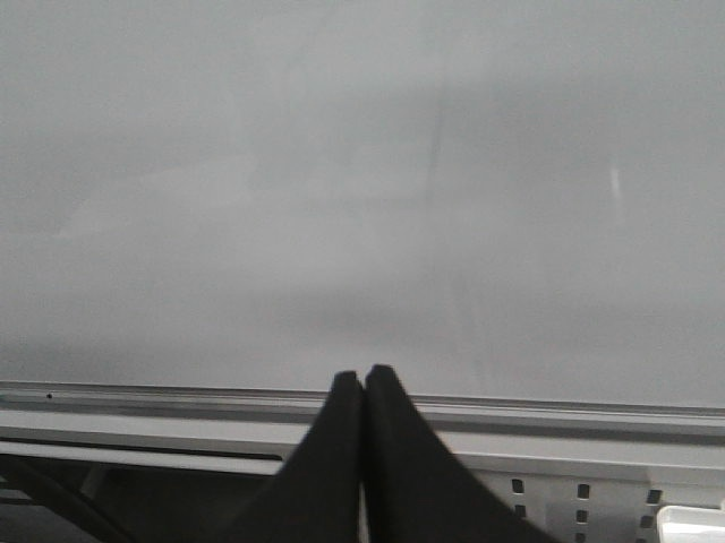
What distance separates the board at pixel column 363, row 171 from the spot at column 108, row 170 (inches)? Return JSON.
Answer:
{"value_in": 4.0}
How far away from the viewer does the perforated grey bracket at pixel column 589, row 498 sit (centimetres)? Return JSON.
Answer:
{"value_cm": 37.3}
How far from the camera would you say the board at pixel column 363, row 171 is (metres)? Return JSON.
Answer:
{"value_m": 0.213}
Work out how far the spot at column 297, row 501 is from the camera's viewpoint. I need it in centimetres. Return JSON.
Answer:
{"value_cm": 6.9}
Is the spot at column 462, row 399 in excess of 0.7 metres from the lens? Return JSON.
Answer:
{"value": false}
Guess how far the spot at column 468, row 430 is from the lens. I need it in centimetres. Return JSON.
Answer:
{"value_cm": 32.9}
